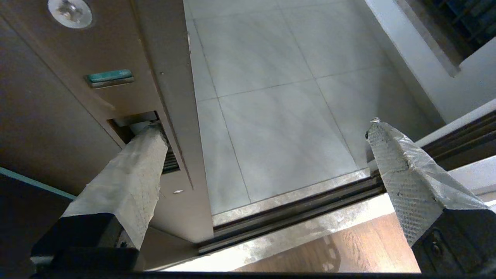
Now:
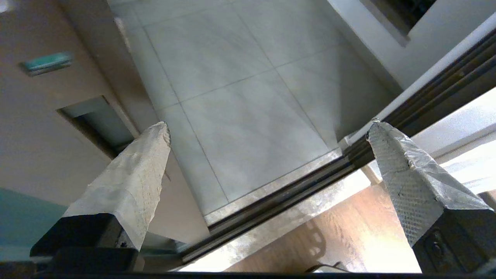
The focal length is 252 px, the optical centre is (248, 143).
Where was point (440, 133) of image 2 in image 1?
[484, 171]
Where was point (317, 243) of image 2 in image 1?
[331, 260]
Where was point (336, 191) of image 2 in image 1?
[359, 211]
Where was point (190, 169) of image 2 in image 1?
[217, 164]
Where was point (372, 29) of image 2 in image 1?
[421, 54]
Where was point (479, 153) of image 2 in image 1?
out of view
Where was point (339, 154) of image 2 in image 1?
[367, 174]
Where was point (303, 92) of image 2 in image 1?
[339, 106]
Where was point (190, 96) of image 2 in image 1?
[228, 93]
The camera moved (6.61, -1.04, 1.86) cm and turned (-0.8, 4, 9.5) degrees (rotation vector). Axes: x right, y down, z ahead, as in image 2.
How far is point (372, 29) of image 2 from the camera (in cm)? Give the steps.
Match in image 1: (421, 54)
Lens distortion: small
Corrected for the turn = (421, 54) rotated by (0.8, -4, -9.5) degrees = (381, 29)
Disparity in x = 381 - 372 = 9 px, too small to triangulate
Depth ≈ 162.3 cm
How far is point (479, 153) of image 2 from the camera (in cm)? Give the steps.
Match in image 1: out of view, so can't triangulate
Depth ≈ 81.6 cm
